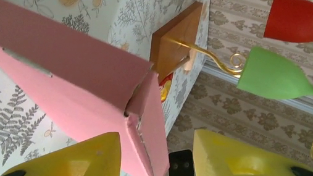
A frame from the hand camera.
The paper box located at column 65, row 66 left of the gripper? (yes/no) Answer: Yes.
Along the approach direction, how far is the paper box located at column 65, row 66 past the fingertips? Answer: That'd be 4.0cm.
